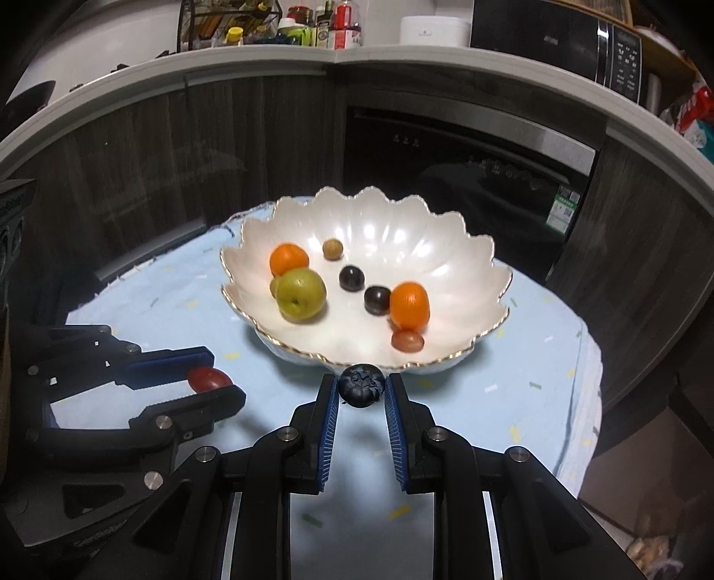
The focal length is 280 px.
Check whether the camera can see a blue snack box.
no
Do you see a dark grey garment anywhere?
no
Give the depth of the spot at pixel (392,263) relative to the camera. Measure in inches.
13.4 inches
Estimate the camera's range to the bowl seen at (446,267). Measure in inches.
12.5 inches
